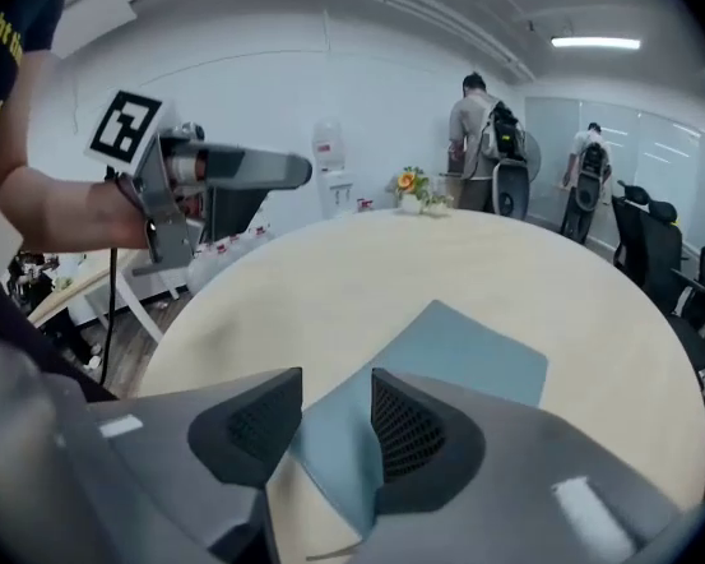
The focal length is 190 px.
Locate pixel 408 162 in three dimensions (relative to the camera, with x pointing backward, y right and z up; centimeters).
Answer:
(-203.9, 68.6, 141.9)

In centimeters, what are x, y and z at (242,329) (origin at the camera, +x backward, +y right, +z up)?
(-23.3, -14.7, -6.6)

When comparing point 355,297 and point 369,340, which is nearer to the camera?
point 369,340

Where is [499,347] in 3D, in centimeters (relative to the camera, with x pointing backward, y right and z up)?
(-16.5, 14.8, -6.7)

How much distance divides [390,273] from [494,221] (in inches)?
18.68

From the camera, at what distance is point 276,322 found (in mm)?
244

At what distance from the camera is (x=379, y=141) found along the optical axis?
179.0 cm

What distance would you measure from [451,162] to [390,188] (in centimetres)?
75.0

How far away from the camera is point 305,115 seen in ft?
4.608

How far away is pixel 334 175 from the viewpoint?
1.576 metres

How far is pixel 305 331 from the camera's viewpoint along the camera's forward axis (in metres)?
0.228

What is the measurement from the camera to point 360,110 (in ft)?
5.099

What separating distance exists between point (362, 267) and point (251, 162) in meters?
0.255

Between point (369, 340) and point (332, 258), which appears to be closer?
point (369, 340)

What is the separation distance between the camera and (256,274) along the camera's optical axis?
1.177 ft

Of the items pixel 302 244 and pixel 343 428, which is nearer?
pixel 343 428

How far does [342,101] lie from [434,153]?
1.320 m

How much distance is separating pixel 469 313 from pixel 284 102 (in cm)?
209.1

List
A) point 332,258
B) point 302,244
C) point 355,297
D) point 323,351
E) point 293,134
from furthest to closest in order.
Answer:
point 293,134 → point 302,244 → point 332,258 → point 355,297 → point 323,351

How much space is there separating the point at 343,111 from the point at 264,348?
7.170 feet

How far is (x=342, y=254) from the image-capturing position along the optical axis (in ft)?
1.316

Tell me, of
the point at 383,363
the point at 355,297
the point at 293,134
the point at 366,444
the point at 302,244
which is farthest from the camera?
the point at 293,134

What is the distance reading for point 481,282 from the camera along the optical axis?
0.280 metres
